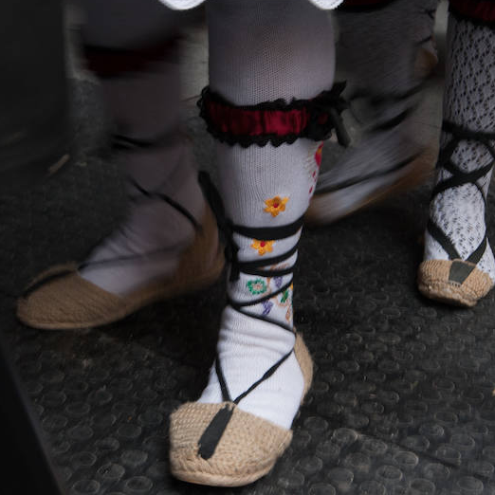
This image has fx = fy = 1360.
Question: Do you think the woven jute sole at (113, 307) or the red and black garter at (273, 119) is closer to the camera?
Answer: red and black garter

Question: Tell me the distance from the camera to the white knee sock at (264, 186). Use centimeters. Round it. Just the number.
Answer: 123

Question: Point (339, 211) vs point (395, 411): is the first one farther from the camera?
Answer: Yes

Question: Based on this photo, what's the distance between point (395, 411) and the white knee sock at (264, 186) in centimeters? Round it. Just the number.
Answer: 27

